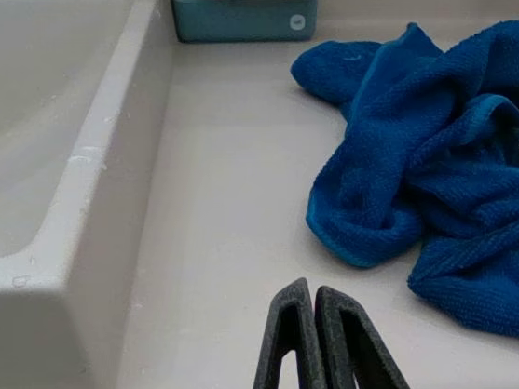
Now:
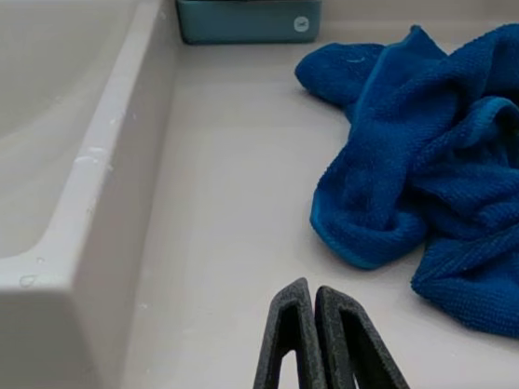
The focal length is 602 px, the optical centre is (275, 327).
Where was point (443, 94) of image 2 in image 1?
[439, 91]
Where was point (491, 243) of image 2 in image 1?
[488, 241]
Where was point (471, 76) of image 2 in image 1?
[468, 73]
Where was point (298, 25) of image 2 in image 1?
[294, 23]
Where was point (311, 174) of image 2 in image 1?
[307, 172]
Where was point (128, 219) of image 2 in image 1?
[123, 218]
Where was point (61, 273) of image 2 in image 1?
[55, 273]
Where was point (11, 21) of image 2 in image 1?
[6, 20]
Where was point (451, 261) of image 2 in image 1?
[448, 259]
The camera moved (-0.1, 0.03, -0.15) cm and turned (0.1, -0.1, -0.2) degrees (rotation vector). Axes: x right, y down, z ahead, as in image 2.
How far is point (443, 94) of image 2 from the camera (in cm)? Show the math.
In image 1: (439, 91)
Lens distortion: small
With the camera's turn undone = (439, 91) rotated by (-0.1, 0.1, 0.2) degrees = (441, 93)
Parallax in x = 441 - 443 = -2 px, too small to triangulate
Estimated depth ≈ 27.9 cm
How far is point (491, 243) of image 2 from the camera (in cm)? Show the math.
In image 1: (488, 241)
Lens distortion: small
With the camera's turn undone = (488, 241) rotated by (-0.1, 0.1, 0.2) degrees = (489, 243)
Parallax in x = 489 - 491 = -2 px, too small to triangulate
Estimated depth ≈ 24.4 cm
